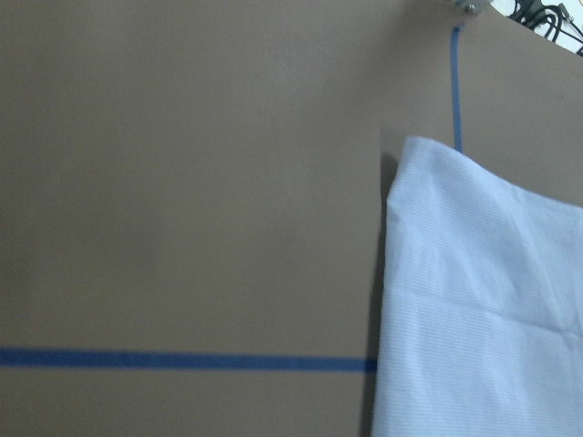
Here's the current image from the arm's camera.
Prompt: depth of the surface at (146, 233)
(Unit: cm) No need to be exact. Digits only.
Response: 26

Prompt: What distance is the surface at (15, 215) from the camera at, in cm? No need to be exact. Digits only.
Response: 23

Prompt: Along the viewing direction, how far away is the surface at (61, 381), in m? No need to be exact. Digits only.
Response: 0.22

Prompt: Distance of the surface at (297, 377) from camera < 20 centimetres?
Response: no

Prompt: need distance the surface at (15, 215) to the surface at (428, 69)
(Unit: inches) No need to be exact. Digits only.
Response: 14

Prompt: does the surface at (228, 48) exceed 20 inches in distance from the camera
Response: no

